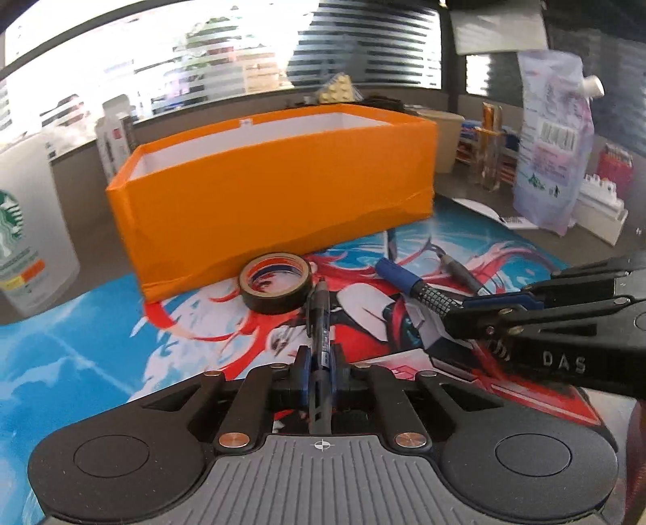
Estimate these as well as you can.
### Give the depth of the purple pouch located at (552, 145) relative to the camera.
9.5 in

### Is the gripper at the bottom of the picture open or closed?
Closed, around a pen

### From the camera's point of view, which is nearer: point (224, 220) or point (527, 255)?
point (224, 220)

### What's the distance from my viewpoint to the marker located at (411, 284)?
8.3 in

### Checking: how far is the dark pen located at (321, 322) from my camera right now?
5.4 in

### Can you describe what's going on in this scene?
A black gripper is holding a dark pen upright over a desk covered with a colourful illustrated mat, while another black gripper marked DAS reaches in from the right near some more pens. An open orange box and a roll of tape sit on the mat. Around them are a Starbucks cup, a pale purple pouch and other small items, with bright windows and blinds behind.

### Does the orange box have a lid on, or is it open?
The orange box is open at the top.

